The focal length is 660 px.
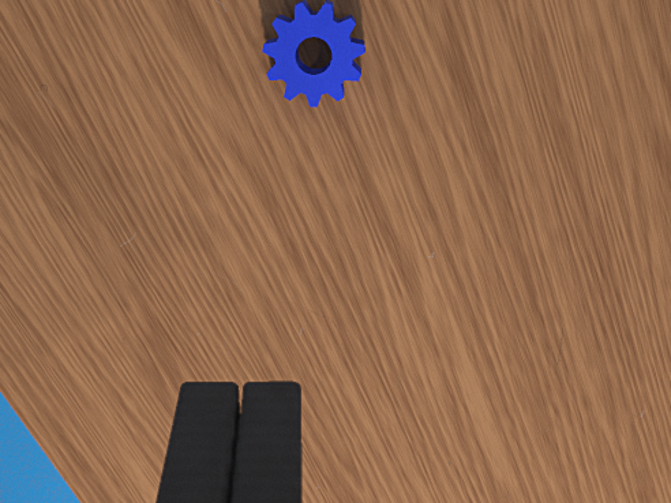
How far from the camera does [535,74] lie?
218 millimetres

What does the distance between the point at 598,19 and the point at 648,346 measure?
0.416ft

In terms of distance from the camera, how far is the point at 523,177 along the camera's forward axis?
0.233 metres

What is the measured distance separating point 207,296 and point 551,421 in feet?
0.493

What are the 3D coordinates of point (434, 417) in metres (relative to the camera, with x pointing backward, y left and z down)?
(-0.280, -0.041, 0.070)

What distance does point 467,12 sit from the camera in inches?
8.28

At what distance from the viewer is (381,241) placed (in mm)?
246

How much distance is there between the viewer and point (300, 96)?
22.3 cm

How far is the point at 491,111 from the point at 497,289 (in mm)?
69

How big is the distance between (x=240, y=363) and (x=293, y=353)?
0.075 feet

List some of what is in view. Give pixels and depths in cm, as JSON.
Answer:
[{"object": "gear", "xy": [300, 71], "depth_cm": 20.9}]

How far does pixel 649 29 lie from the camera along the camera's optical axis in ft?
0.692

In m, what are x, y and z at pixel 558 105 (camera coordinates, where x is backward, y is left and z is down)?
(-0.222, -0.074, -0.049)

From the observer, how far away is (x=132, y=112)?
0.747 feet

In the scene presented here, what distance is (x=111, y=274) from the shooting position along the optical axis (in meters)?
0.256

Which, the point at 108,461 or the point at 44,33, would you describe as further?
the point at 108,461
